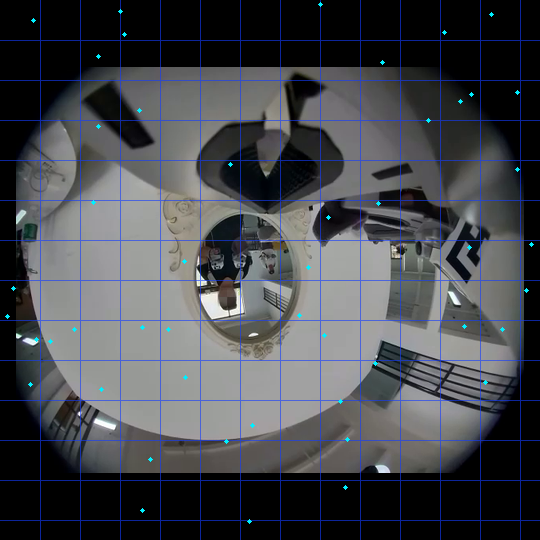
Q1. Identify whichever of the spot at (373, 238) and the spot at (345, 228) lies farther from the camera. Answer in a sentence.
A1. Of the spot at (373, 238) and the spot at (345, 228), the more remote from the camera is the spot at (373, 238).

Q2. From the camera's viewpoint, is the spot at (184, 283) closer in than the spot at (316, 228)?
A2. No.

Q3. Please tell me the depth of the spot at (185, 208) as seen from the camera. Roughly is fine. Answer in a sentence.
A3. Relative to the camera, the spot at (185, 208) sits at a depth of 14 inches.

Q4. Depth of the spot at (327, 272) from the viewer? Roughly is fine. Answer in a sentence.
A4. The distance from the camera to the spot at (327, 272) is 25 inches.

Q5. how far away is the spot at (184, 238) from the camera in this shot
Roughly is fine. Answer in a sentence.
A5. Relative to the camera, the spot at (184, 238) sits at a depth of 14 inches.

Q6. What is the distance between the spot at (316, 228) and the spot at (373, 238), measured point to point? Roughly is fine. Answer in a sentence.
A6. The estimated distance from the spot at (373, 238) to the spot at (316, 228) is 35 inches.

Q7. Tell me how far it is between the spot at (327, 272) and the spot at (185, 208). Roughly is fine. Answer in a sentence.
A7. distance from the spot at (327, 272) to the spot at (185, 208) is roughly 29 inches

